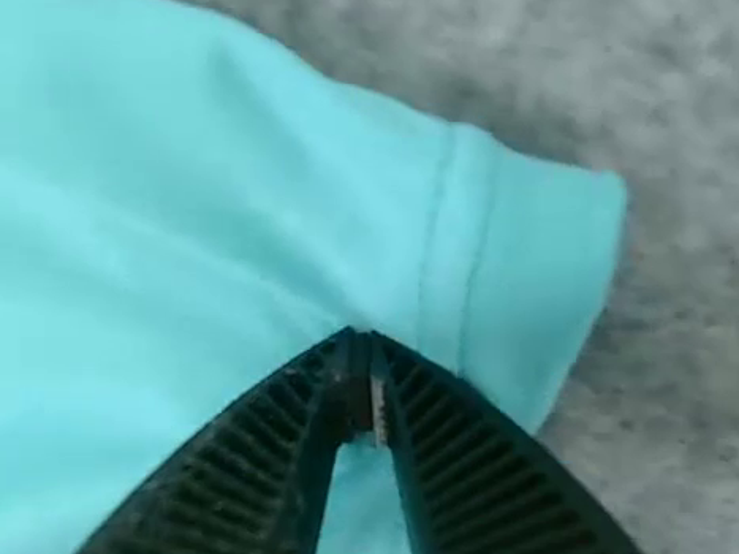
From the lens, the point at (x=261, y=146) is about 10.8 centimetres away.
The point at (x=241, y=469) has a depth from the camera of 9.8 centimetres.
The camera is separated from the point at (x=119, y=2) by 10.0 centimetres.
